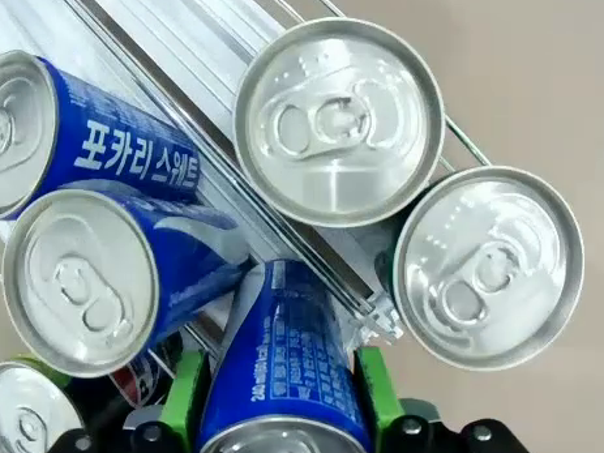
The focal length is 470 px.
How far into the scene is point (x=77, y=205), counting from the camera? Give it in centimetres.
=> 10.3 cm
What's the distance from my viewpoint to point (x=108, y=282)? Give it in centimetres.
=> 10.4 cm
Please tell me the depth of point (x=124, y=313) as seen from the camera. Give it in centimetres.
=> 10.5 cm
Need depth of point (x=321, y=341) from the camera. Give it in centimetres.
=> 14.2 cm
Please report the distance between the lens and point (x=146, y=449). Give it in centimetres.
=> 9.3 cm
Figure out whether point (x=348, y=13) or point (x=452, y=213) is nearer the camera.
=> Point (x=452, y=213)
